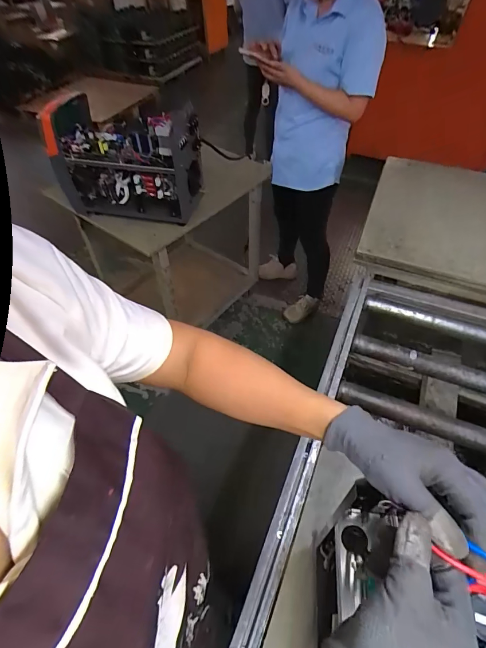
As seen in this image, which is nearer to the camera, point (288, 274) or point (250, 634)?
point (250, 634)

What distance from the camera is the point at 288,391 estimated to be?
1.232ft

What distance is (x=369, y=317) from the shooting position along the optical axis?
1.053 meters

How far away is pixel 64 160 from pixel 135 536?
1.270 m

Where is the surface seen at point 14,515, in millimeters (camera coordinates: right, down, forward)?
(-120, 101, 191)

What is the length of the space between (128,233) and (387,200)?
0.851 meters

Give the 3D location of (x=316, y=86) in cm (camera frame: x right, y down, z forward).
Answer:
(23.6, -76.6, 117.2)

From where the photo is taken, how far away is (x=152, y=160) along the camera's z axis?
3.625 ft

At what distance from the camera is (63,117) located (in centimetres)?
111.8

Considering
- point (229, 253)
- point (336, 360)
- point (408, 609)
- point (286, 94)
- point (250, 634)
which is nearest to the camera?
point (408, 609)

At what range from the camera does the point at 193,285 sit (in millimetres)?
2074

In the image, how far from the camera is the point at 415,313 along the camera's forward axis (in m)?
0.961

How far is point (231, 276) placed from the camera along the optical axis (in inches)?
82.69

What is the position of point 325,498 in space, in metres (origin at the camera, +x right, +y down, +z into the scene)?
(0.147, 0.312, 0.649)

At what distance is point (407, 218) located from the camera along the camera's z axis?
108.7 centimetres

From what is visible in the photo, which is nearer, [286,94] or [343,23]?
[343,23]

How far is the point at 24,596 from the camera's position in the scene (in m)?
0.162

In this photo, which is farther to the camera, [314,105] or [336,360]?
[314,105]

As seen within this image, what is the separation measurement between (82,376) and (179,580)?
0.183 m

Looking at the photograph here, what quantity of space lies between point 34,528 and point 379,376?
1170 millimetres

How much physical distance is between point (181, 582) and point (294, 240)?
181.4 cm

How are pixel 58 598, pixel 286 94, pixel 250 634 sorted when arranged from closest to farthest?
pixel 58 598
pixel 250 634
pixel 286 94

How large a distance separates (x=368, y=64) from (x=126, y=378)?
1.194 m
